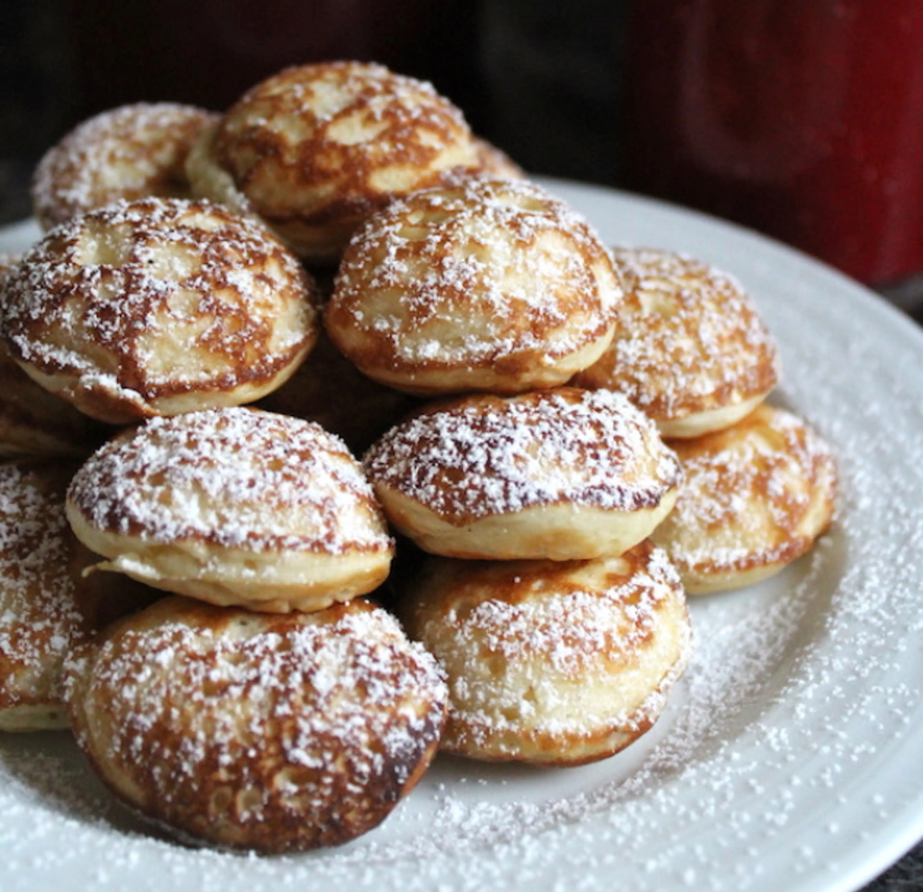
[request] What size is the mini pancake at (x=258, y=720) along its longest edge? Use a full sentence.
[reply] The span of the mini pancake at (x=258, y=720) along its longest direction is 4.9cm.
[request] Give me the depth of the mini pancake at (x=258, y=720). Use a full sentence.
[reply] The z-distance from the camera to the mini pancake at (x=258, y=720) is 24.0cm.
